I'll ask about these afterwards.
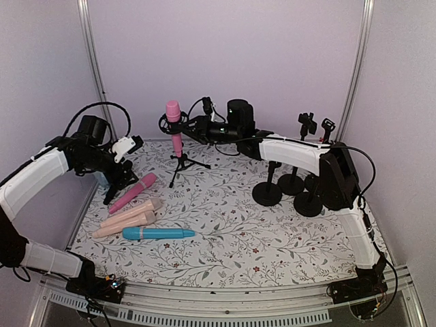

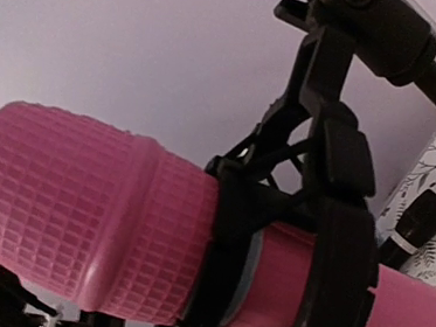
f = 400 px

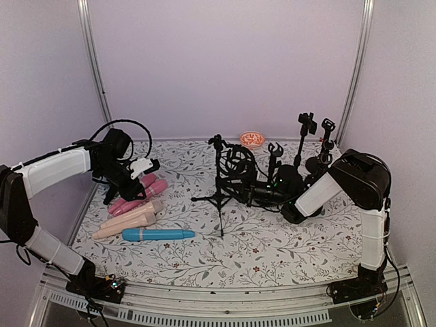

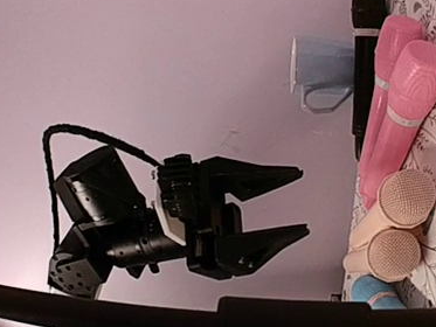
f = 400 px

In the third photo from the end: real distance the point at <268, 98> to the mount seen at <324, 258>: 0.497 metres
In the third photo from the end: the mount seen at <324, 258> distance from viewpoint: 0.064 metres
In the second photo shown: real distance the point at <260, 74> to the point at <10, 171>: 0.492 metres
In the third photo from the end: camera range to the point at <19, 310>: 0.272 metres
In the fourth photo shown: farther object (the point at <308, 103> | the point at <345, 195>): The point at <345, 195>
